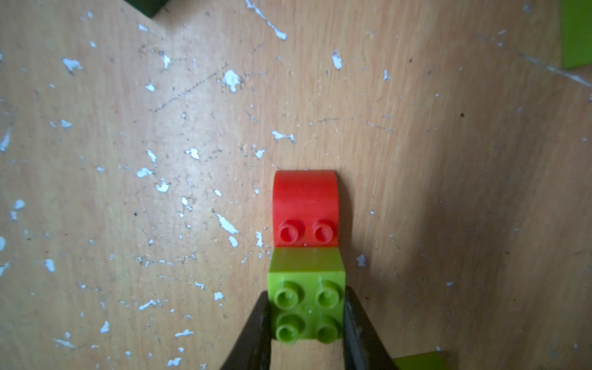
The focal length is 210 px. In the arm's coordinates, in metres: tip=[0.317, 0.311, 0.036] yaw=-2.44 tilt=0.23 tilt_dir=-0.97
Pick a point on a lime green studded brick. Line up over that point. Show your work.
Lime green studded brick: pixel (307, 271)
Going straight down, the gripper lands at: (301, 301)
Offset right in the picture ≈ 0.002 m
Offset up in the picture ≈ 0.021 m
Picture right, in the arm's axes = (cos(yaw), sin(yaw)) = (cos(-2.44), sin(-2.44)) = (-0.764, -0.645)
Picture up, in the arm's axes = (-sin(yaw), cos(yaw)) = (0.645, -0.764)
Move = offset right * picture right + offset up * picture up = 0.002 * (-0.764, -0.645) + 0.021 * (0.645, -0.764) = (0.012, -0.017) m
New position = tip + move = (0.317, 0.311) + (0.012, -0.017) = (0.329, 0.294) m
Length of the move = sqrt(0.012^2 + (-0.017)^2) = 0.021 m
Already lined up (within 0.02 m)? 0.021 >= 0.02, so no
